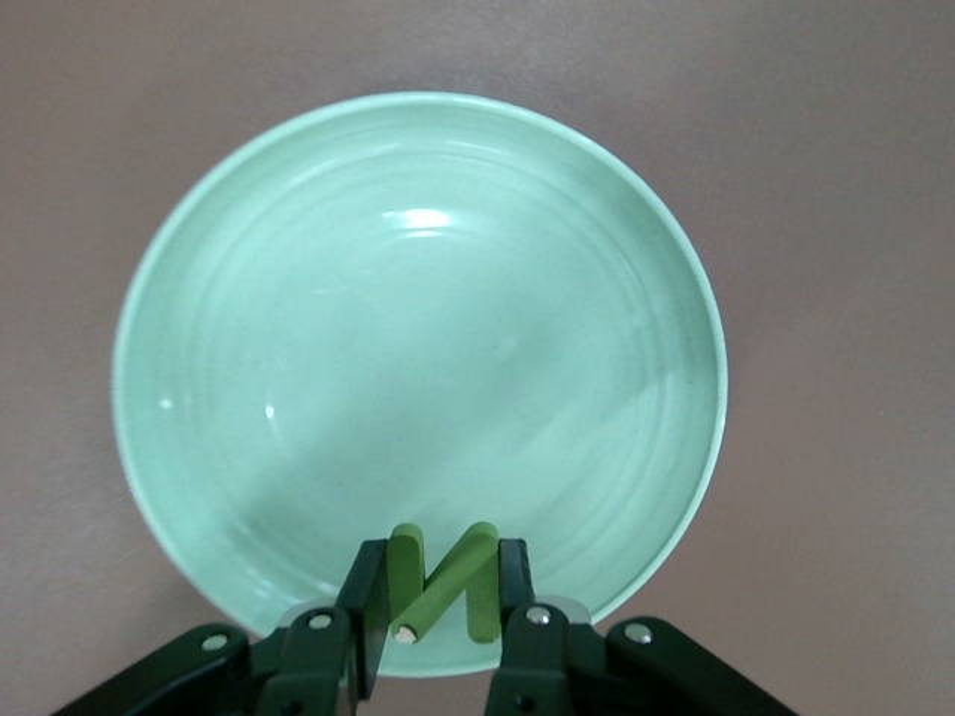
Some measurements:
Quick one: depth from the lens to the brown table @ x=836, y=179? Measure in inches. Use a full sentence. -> The distance from the camera to the brown table @ x=836, y=179 is 8.1 in.
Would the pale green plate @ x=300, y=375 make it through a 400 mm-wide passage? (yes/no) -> Yes.
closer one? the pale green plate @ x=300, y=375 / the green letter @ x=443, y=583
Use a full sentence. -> Of the pale green plate @ x=300, y=375 and the green letter @ x=443, y=583, nearest the camera position is the green letter.
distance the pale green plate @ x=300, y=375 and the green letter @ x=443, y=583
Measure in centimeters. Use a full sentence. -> The direct distance between the pale green plate @ x=300, y=375 and the green letter @ x=443, y=583 works out to 9.2 cm.
